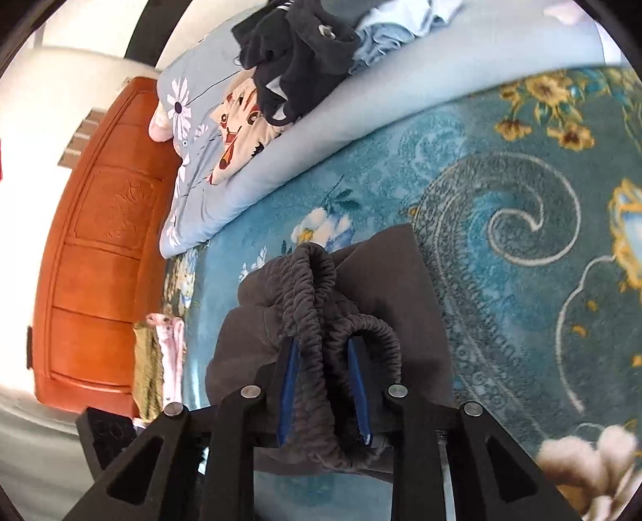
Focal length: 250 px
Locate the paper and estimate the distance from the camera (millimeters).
I can't see the paper here.
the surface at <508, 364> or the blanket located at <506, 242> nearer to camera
the surface at <508, 364>
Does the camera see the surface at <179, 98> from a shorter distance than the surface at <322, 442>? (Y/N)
N.
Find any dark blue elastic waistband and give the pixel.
No dark blue elastic waistband in view, so I can't say.
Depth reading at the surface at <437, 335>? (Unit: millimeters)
146 millimeters from the camera.
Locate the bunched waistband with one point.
<316, 292>
